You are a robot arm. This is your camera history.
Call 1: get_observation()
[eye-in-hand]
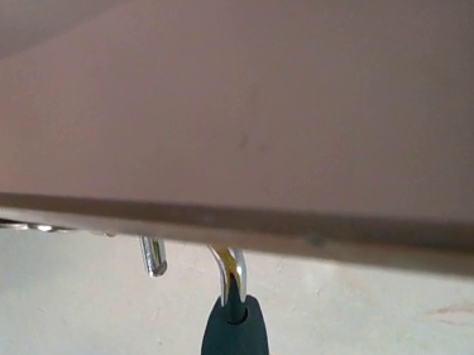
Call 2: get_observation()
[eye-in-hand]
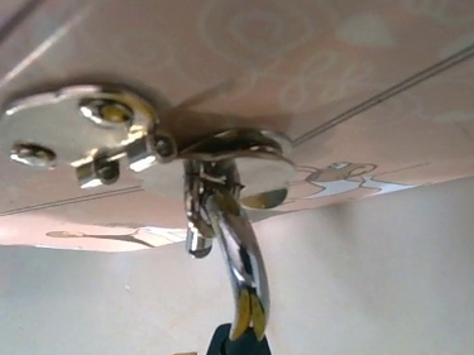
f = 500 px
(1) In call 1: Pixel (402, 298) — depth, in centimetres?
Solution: roughly 11.3 cm
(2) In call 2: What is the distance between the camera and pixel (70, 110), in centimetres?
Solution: roughly 5.3 cm
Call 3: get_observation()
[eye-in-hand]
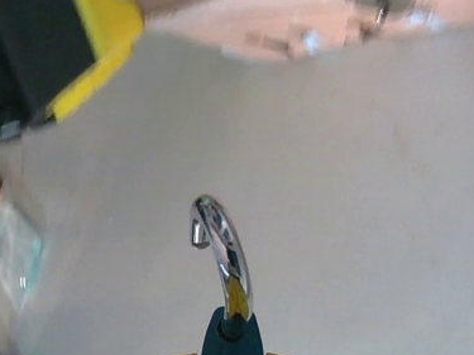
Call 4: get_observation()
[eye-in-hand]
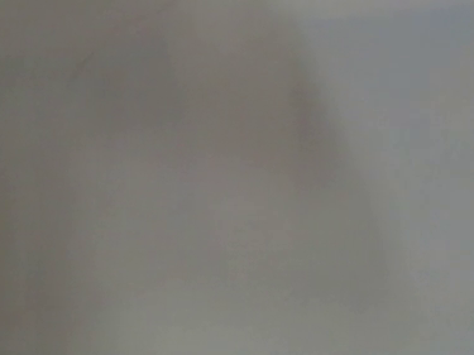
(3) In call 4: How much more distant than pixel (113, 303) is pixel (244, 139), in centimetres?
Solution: roughly 4.7 cm
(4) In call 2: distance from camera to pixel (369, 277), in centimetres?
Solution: roughly 10.7 cm
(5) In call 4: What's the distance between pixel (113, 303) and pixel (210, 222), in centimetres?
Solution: roughly 4.7 cm
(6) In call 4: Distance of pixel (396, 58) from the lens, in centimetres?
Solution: roughly 24.5 cm
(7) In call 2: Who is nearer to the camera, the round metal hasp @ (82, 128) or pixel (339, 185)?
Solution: the round metal hasp @ (82, 128)
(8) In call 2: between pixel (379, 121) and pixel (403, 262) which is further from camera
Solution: pixel (403, 262)
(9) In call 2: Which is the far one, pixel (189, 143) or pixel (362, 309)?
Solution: pixel (362, 309)
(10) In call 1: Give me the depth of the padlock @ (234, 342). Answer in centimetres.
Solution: roughly 8.3 cm
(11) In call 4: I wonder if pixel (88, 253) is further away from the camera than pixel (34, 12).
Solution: no
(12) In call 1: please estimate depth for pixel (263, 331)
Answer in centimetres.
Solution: roughly 8.7 cm
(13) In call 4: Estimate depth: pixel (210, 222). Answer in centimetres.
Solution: roughly 19.0 cm
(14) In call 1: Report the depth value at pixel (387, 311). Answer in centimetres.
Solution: roughly 11.6 cm
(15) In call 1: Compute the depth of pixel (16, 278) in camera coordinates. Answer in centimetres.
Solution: roughly 23.2 cm
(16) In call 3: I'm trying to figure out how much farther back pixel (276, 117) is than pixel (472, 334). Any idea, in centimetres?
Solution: roughly 7.9 cm
